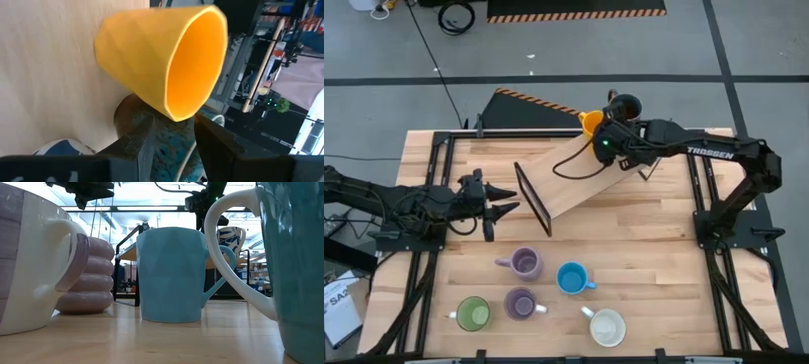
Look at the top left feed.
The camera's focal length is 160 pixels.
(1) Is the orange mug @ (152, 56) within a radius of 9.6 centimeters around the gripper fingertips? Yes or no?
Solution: yes
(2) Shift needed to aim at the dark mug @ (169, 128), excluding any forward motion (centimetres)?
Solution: left by 0.2, down by 3.1
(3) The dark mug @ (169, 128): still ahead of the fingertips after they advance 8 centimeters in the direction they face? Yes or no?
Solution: no
